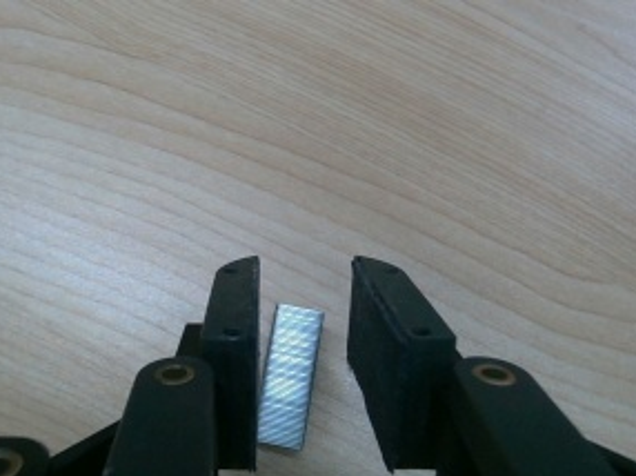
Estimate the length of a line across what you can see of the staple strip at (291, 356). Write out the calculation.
Real size ~ 3.4 cm
Edges: (277, 445), (299, 307)
Size in pixels = sqrt((299 - 277)**2 + (445 - 307)**2) = 140 px
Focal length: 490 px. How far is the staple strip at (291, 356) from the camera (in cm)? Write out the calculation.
Distance from the camera = focal length * real size / size in pixels = 490 * 3.4 / 140 = 11.9 cm
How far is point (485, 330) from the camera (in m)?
0.14
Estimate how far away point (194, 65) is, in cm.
16.2
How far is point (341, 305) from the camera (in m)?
0.14
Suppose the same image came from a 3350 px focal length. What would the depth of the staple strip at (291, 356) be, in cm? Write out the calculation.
Distance from the camera = focal length * real size / size in pixels = 3350 * 3.4 / 140 = 81.4 cm
